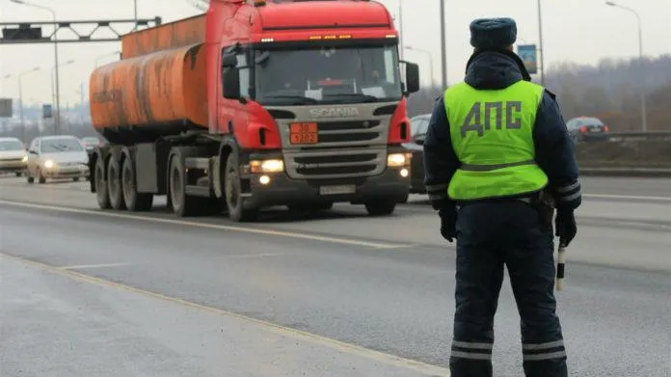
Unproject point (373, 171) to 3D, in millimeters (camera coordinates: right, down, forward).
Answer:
(568, -259, 22859)

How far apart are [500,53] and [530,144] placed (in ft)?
1.33

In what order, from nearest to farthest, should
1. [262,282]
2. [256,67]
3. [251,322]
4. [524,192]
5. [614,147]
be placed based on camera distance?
[524,192] < [251,322] < [262,282] < [256,67] < [614,147]

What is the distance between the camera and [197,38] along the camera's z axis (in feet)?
82.7

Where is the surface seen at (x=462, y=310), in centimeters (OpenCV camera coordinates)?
(54, 52, 653)

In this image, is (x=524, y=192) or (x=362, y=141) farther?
(x=362, y=141)

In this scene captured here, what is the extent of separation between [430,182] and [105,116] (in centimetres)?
2458

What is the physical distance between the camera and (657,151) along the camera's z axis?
40.0 m

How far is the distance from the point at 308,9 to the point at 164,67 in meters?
4.05

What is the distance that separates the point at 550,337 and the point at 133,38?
79.3 ft

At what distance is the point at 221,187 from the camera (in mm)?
24000

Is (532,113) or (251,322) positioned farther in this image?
(251,322)

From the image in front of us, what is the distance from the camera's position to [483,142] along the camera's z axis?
21.4 ft

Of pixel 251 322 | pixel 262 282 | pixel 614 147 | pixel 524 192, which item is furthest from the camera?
pixel 614 147

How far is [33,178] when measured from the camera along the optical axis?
53.2m

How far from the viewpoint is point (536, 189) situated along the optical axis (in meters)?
6.45

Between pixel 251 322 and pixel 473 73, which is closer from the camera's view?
pixel 473 73

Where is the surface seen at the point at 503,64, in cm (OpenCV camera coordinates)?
(71, -53, 651)

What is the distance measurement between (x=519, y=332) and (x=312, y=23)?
13.3 metres

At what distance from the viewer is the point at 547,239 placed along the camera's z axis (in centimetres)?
650

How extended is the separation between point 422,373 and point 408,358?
0.62 m

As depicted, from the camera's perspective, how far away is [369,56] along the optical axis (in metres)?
22.7

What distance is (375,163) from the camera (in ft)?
75.0
